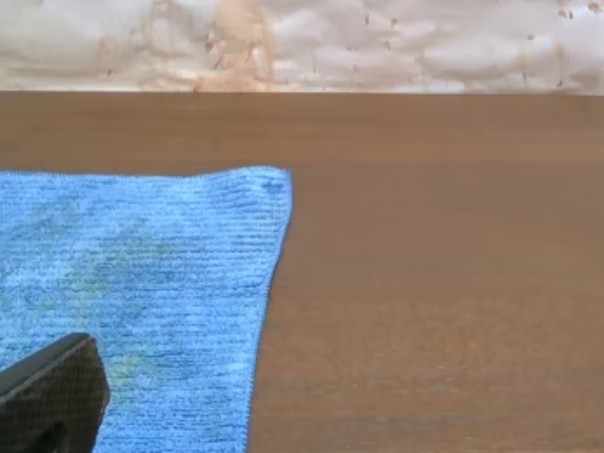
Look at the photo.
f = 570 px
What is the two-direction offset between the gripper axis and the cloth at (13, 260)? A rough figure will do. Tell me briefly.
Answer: Shift 0.24 meters to the left and 0.15 meters down.
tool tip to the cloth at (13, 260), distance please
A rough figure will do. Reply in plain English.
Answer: Straight-line range from the fingertips to the cloth at (13, 260): 0.36 meters.
